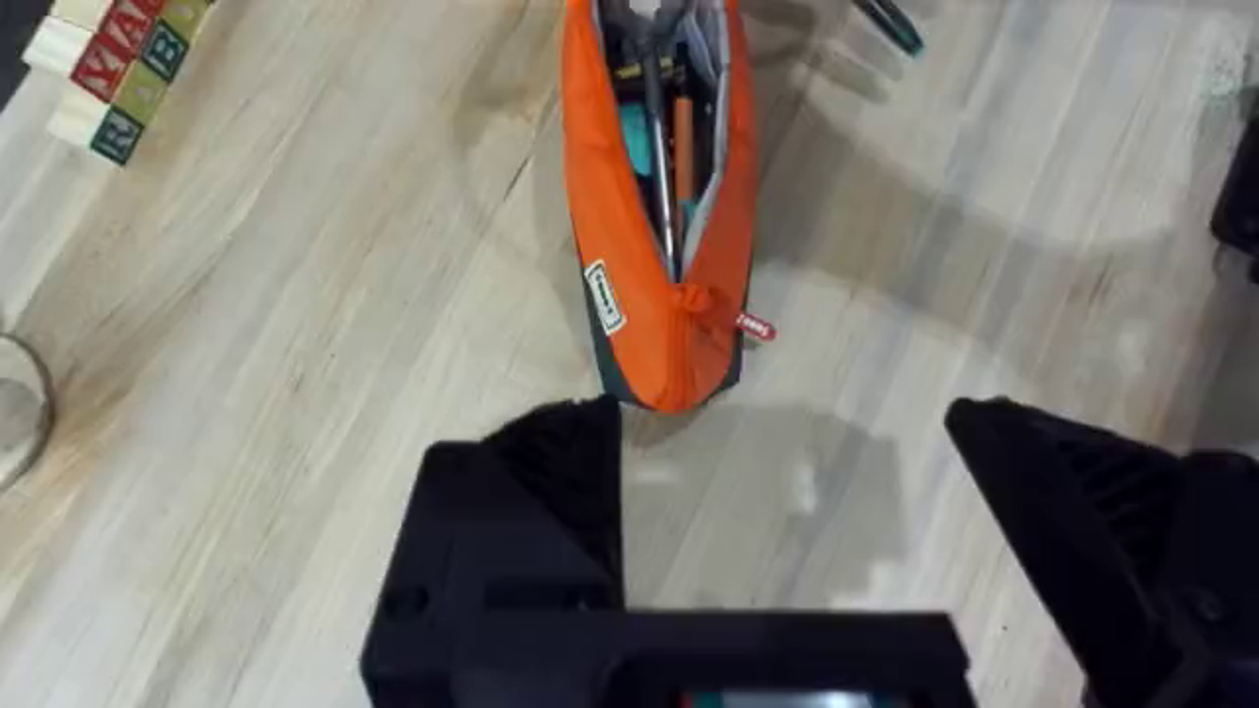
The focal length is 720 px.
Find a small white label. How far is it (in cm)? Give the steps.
Pixel: (597, 274)
Endpoints: (592, 265), (617, 332)
Span in the image = √((617 − 592)² + (332 − 265)²) = 72 px
Real span ≈ 3.6 cm
Depth = focal length × real span / span in the image = 720 × 3.6 / 72 = 36.0 cm
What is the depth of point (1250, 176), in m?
0.410
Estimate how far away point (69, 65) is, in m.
0.390
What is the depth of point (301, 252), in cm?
43.0
